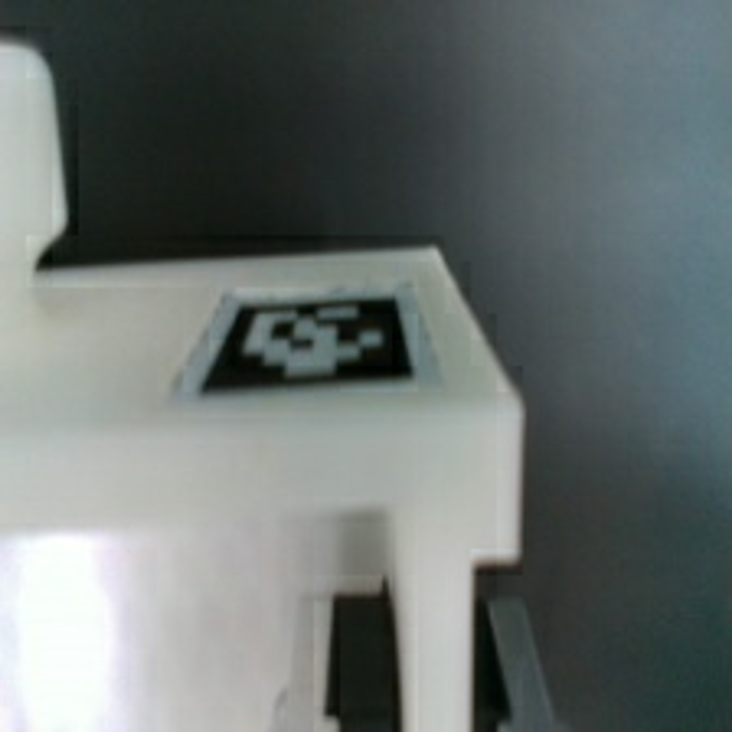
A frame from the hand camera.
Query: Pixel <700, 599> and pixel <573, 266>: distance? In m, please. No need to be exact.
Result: 0.07 m
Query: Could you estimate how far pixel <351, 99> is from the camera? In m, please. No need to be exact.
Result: 0.11 m
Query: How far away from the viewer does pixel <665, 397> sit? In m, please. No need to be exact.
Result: 0.13 m
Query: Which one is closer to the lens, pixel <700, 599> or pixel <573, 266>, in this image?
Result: Pixel <573, 266>
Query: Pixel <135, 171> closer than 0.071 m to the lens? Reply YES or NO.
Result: NO
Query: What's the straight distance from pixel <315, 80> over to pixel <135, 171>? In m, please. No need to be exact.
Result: 0.04 m
